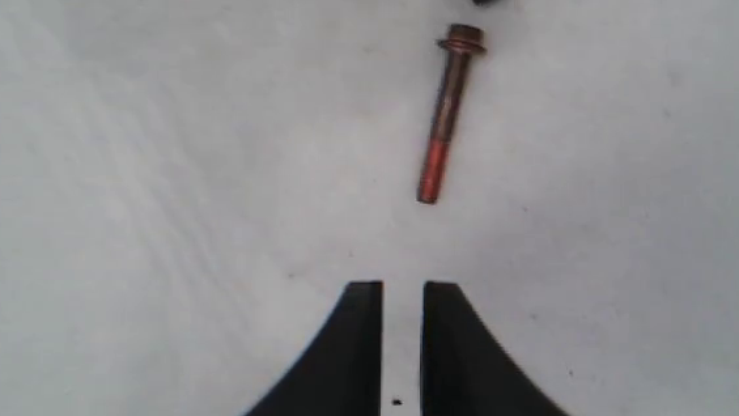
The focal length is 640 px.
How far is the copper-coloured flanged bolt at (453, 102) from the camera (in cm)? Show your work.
Real size ≈ 6.6 cm
Edge pixels: (443, 179), (465, 25)
Size in the image = √((465 − 443)² + (179 − 25)²) = 156 px
Distance = focal length × real size / size in the image = 640 × 6.6 / 156 = 27.1 cm
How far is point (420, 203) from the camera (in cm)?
27.8
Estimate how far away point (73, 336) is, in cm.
25.8
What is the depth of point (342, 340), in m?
0.092
